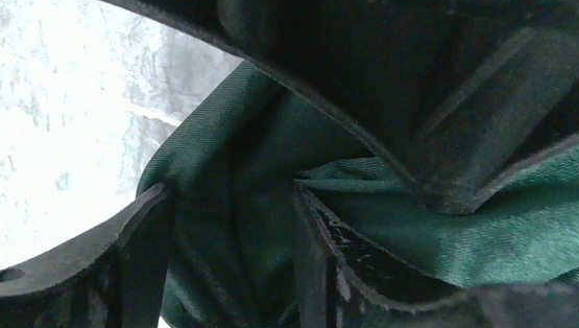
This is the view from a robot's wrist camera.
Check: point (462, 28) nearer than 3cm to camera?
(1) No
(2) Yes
1
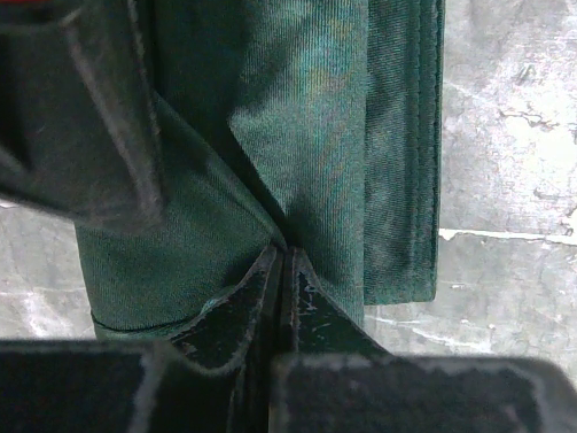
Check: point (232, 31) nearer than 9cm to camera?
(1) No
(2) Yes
1
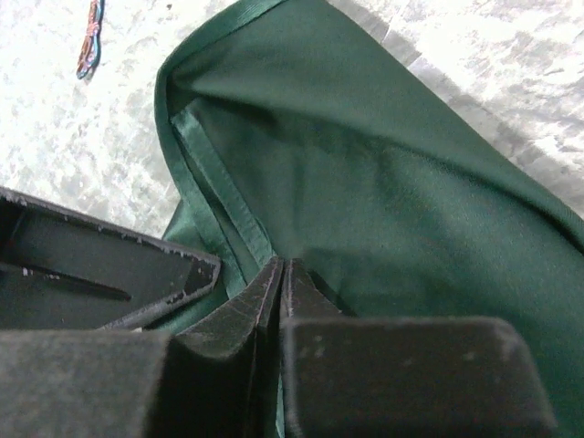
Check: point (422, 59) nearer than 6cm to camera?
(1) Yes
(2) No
2
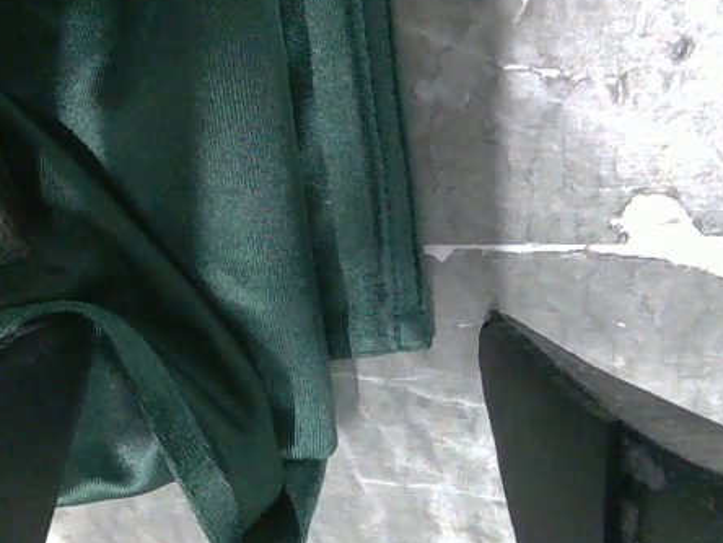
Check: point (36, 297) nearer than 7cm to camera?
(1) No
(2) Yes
1
